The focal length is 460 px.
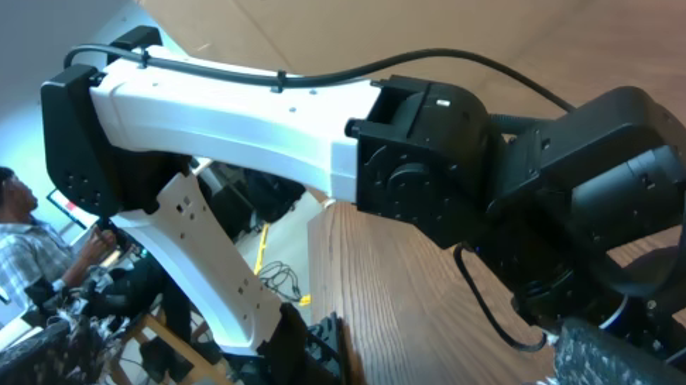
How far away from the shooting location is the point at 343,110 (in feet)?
0.829

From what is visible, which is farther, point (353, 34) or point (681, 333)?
point (353, 34)

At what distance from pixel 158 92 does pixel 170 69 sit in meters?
0.020

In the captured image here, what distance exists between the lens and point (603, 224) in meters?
0.222

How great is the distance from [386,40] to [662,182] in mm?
797

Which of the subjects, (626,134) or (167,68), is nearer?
(626,134)

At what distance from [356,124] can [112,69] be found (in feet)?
0.570

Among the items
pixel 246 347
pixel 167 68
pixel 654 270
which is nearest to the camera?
pixel 654 270

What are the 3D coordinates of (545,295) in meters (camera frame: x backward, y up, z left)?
(-0.263, -0.058, -0.115)

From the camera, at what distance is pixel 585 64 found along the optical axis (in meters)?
0.777

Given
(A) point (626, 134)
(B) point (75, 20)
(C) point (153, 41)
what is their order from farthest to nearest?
(B) point (75, 20), (C) point (153, 41), (A) point (626, 134)

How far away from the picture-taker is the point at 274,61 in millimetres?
925

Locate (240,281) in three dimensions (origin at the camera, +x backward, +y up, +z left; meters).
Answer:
(-0.447, -0.086, 0.099)

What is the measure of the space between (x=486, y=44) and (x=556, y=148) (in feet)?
2.684

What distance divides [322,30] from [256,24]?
13.3 cm

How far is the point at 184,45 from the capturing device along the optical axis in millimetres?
890

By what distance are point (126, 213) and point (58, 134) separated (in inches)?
3.06

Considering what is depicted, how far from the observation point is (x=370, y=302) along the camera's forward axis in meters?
0.661

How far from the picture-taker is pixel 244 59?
916 millimetres

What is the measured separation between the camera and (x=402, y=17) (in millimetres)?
918

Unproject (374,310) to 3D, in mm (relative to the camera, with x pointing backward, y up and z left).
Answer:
(-641, -163, -44)

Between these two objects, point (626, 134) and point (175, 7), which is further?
point (175, 7)

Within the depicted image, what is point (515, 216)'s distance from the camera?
24.5 centimetres
